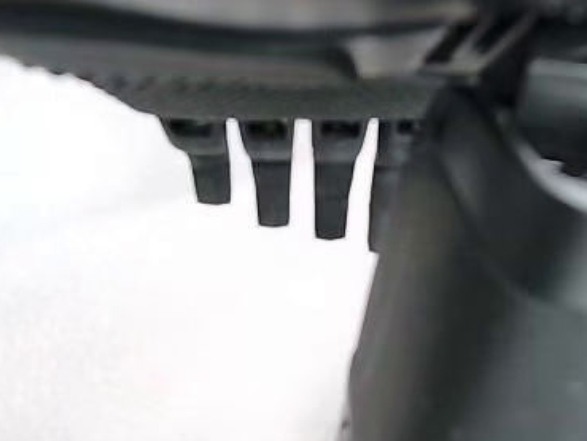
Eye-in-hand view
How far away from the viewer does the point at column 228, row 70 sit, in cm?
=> 7 cm.
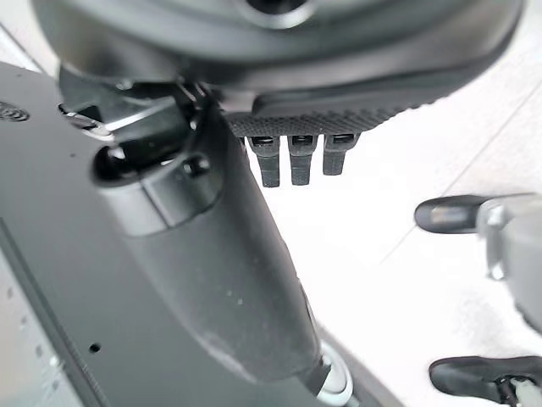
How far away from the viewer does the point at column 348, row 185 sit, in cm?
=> 53 cm.
